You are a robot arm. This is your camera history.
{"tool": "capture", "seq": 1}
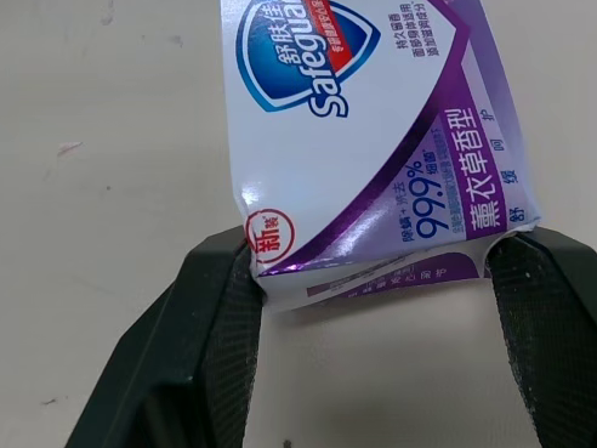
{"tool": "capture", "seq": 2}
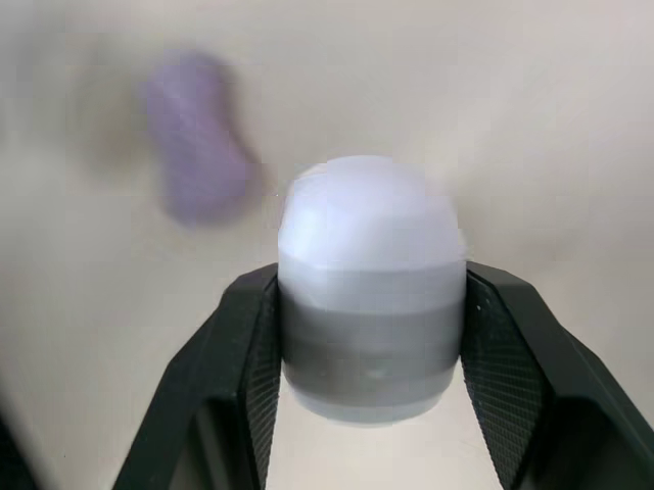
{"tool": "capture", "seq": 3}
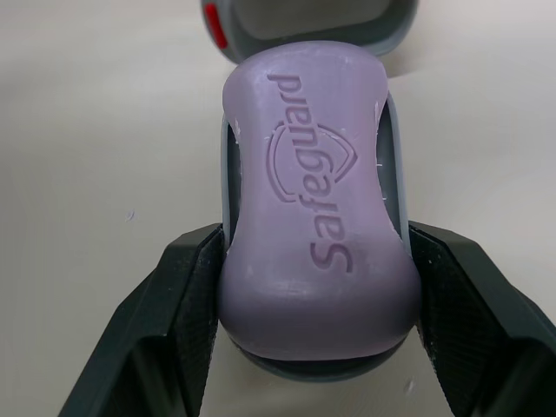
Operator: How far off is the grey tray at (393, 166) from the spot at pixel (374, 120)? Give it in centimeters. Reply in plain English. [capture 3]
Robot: Estimated: 1.4 centimetres.
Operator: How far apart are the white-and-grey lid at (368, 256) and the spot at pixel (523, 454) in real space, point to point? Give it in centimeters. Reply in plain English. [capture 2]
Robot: It's about 4.1 centimetres.
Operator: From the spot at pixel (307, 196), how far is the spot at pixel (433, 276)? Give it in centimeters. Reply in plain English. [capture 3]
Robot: Close to 3.3 centimetres.
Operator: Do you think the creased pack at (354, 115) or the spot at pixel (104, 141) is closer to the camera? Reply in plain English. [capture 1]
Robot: Should be the creased pack at (354, 115).
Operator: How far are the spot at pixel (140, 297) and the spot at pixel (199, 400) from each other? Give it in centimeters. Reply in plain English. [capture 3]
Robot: It comes to 2.6 centimetres.
